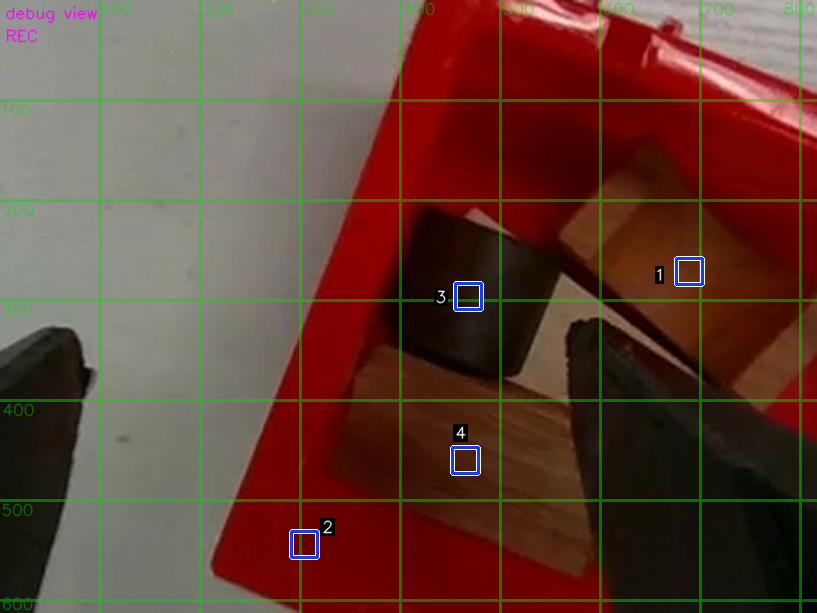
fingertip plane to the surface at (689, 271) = 5.0cm
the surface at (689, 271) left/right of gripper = right
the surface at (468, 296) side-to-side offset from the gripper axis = right: 3.0cm
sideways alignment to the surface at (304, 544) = left: 0.5cm
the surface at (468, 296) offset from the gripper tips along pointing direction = 4.7cm
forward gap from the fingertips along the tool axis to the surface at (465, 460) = 1.4cm
